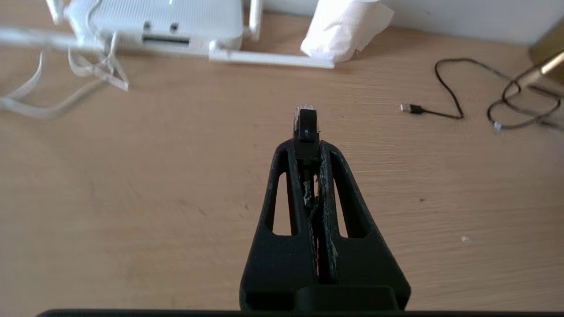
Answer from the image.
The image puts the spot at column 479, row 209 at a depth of 0.337m.
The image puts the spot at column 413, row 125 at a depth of 0.390m.
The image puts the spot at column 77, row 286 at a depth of 0.229m.
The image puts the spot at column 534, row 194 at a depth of 0.354m.
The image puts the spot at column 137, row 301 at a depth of 0.229m.
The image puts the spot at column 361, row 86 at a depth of 0.404m.
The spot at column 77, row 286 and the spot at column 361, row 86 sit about 0.386m from each other.
